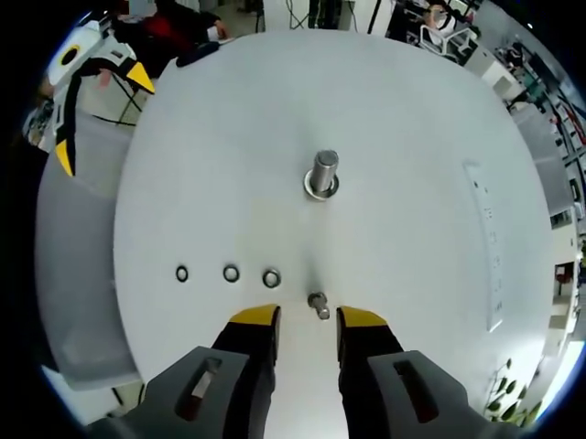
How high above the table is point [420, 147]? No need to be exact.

0 mm

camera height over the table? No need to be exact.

196 mm

